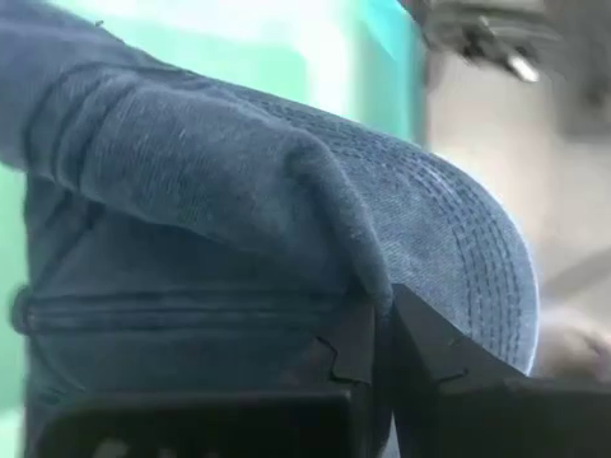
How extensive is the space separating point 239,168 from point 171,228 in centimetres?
2.7

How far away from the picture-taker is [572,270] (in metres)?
2.388

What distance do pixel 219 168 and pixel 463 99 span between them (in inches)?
67.34

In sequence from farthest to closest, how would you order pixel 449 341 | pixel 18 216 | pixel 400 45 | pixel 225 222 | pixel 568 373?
1. pixel 568 373
2. pixel 400 45
3. pixel 18 216
4. pixel 225 222
5. pixel 449 341

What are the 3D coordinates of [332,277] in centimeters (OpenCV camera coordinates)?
(0.7, 1.2, 10.0)

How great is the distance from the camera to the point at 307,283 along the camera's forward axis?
0.103m

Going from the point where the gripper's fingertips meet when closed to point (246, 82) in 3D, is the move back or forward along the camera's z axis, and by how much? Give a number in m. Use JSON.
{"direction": "forward", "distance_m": 0.106}

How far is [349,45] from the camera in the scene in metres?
0.246

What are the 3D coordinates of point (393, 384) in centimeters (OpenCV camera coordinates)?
(1.8, 3.2, 8.4)

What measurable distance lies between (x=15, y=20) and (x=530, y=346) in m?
0.163

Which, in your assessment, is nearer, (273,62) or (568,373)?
(273,62)

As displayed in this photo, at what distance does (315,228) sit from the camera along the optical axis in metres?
0.098

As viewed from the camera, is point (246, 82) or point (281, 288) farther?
point (246, 82)

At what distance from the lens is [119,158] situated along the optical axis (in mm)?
102

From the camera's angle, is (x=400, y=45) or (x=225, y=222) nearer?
(x=225, y=222)

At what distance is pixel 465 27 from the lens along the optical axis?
1115 mm

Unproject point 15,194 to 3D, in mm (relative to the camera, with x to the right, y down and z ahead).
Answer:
(-110, -13, 165)

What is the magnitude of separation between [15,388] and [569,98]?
2555 mm

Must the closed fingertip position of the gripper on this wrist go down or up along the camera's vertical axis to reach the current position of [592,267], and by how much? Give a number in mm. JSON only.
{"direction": "down", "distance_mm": 237}

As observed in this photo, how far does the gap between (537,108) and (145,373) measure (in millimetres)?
2246

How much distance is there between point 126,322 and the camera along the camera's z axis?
109 millimetres

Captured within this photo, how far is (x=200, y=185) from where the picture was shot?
99 mm

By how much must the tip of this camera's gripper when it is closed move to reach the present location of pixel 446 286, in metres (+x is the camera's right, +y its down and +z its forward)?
(0.020, -0.003, 0.003)

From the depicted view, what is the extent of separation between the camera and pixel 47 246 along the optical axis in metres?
0.111

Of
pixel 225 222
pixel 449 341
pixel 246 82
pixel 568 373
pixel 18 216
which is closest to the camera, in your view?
pixel 449 341

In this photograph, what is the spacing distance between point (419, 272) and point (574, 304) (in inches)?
116.56

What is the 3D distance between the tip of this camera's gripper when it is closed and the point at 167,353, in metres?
0.056
